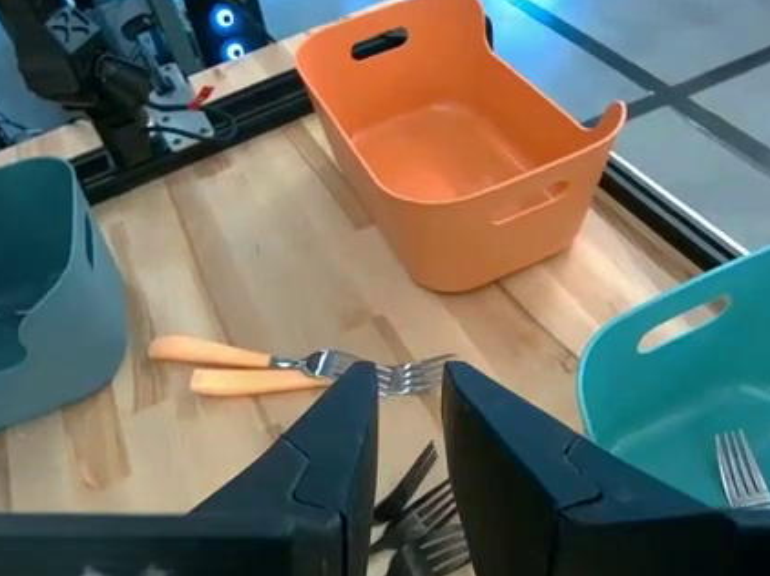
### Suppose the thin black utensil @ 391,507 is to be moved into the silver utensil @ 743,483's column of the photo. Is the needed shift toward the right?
Yes

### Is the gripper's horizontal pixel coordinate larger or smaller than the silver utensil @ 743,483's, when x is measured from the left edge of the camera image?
Smaller

